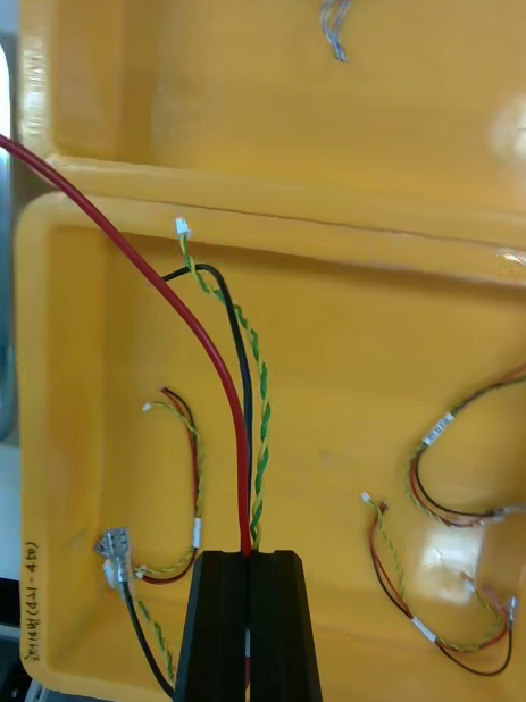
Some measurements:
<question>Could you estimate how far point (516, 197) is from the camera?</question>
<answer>That's 24.9 centimeters.</answer>
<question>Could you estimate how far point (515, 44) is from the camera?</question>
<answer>That's 23.0 centimeters.</answer>
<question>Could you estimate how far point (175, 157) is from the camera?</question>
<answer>That's 25.5 centimeters.</answer>
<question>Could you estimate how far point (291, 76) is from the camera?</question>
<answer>That's 24.0 centimeters.</answer>
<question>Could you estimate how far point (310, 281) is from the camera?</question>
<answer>That's 26.9 centimeters.</answer>
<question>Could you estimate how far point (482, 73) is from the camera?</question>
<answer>That's 23.4 centimeters.</answer>
